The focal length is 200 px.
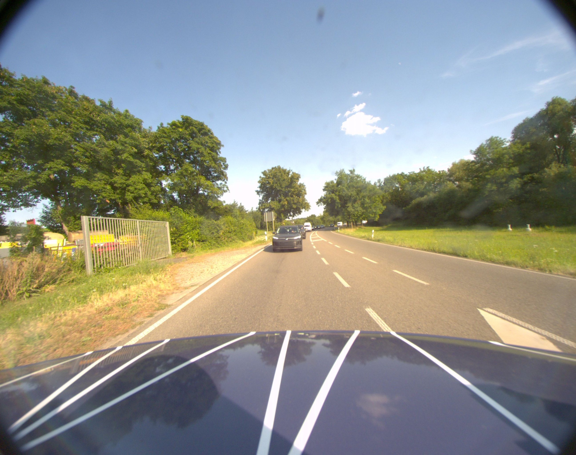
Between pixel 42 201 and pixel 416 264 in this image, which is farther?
pixel 42 201

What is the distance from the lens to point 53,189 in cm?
1913

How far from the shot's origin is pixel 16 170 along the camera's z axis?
16.9 meters

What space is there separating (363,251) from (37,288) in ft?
44.1

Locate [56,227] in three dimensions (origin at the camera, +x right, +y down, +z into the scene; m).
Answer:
(-32.59, -0.28, 28.30)

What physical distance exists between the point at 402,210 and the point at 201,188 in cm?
6815

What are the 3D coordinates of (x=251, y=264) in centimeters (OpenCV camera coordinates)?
(-174, 159, 942)

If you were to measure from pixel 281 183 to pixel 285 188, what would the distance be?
4.92 meters

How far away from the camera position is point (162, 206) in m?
29.5

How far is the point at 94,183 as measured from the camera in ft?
65.1

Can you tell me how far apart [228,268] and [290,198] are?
3656cm

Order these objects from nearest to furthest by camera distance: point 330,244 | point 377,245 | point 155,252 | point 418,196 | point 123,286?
point 123,286, point 155,252, point 377,245, point 330,244, point 418,196

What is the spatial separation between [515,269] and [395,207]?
7304 centimetres

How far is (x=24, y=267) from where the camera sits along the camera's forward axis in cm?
584

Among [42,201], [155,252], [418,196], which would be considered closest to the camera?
[155,252]

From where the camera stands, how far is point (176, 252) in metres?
14.9

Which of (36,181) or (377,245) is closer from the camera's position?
(377,245)

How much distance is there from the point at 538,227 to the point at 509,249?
77.5 feet

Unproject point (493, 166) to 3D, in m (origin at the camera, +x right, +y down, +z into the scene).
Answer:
(33.81, -10.38, 33.50)

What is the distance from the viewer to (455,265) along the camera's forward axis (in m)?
7.62

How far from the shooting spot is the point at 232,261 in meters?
10.4

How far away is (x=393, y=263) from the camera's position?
8.34 metres

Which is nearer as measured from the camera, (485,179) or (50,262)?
(50,262)
